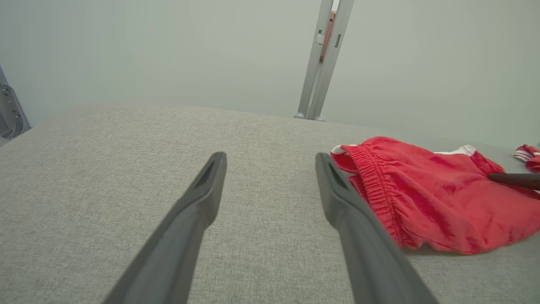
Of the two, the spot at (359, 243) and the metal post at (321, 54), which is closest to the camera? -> Should be the spot at (359, 243).
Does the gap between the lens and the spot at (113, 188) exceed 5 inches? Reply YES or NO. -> YES
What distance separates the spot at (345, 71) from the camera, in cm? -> I'd say 68.0 centimeters.
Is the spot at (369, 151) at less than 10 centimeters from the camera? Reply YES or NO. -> NO
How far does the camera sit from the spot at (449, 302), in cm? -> Maybe 18.6 centimeters.
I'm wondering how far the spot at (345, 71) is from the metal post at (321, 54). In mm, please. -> 92 millimeters or so.
